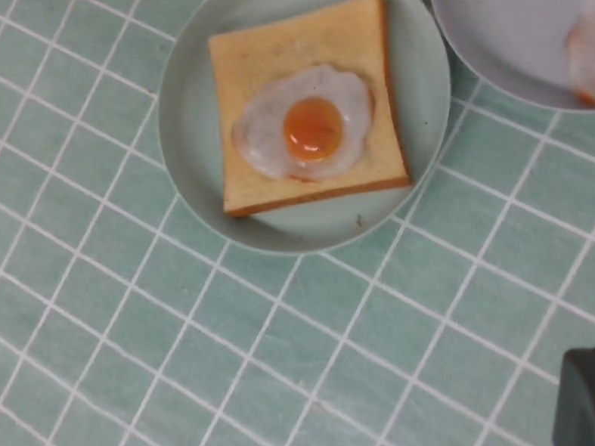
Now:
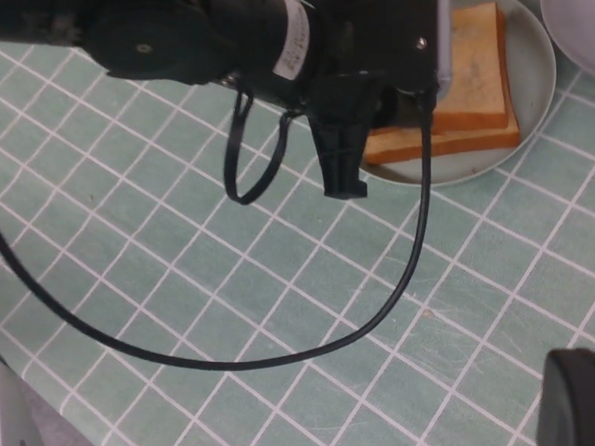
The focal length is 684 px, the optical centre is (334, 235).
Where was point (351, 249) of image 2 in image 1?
[225, 326]
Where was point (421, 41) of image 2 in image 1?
moved
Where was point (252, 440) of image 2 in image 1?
out of view
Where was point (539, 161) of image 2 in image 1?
[438, 203]
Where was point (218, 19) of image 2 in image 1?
moved
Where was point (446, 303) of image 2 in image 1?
[337, 393]
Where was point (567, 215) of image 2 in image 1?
[472, 276]
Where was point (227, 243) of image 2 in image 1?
[81, 322]
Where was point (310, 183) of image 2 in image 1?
[168, 241]
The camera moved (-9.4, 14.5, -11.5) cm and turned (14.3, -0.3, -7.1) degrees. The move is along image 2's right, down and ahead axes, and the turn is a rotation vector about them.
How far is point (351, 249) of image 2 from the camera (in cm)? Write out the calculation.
Same point in image 1: (225, 326)
Lens distortion: small
Without the rotation = (225, 326) rotated by (-14.3, 0.3, 7.1) degrees = (200, 494)
Shift in y = 494 - 249 = 245 px
Pixels from centre = 494 - 235 = 259 px
Depth = (focal length * move down - pixels from centre * move ahead) / shift = (684 * 14.5 - 259 * (-11.5)) / 245 = (9918 - (-2978.5)) / 245 = 12896.5 / 245 = 52.6 cm
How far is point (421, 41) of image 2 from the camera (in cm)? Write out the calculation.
Same point in image 1: it moved, so can't triangulate
Depth ~ 35.7 cm
